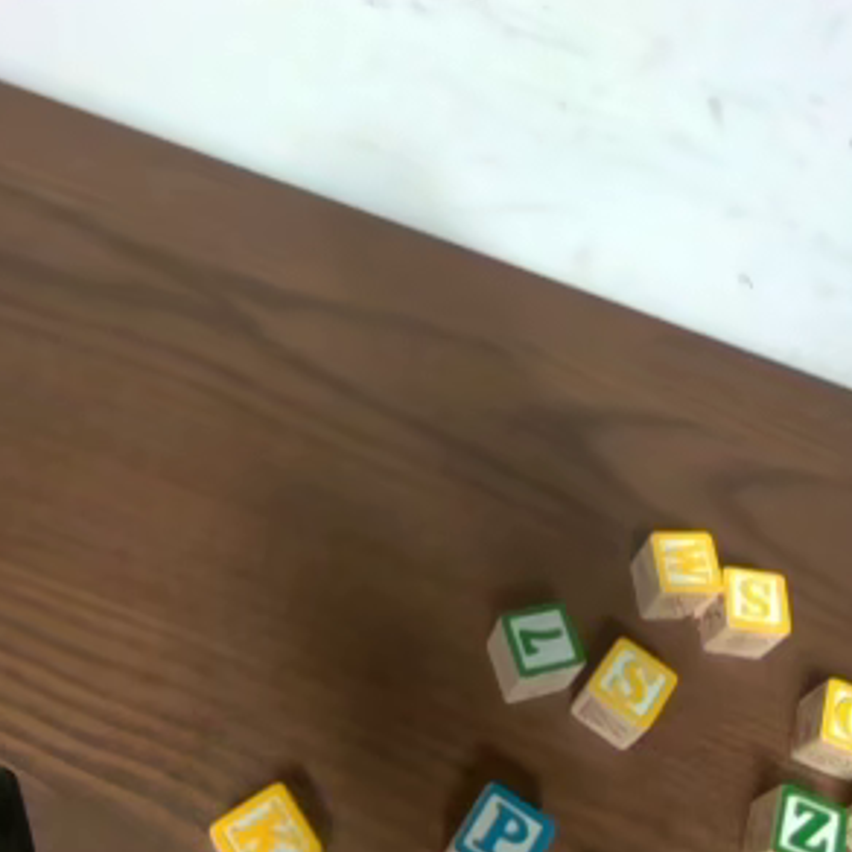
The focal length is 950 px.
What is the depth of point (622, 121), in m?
0.46
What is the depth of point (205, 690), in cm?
39.3
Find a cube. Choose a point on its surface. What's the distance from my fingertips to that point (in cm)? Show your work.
Where the fingertips would meet: pixel (471, 823), depth ~ 9.5 cm
Cube: pixel (631, 687), depth ~ 39.6 cm
Ahead = object depth - fingertip depth = 39.6 - 9.5 = 30.1 cm
Right of the fingertips ~ 6.4 cm
Down from the fingertips ~ 4.9 cm
Distance = sqrt(ahead**2 + right**2 + down**2) = sqrt(30.1**2 + 6.4**2 + 4.9**2) = 31.2 cm
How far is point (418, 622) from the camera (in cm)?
42.6
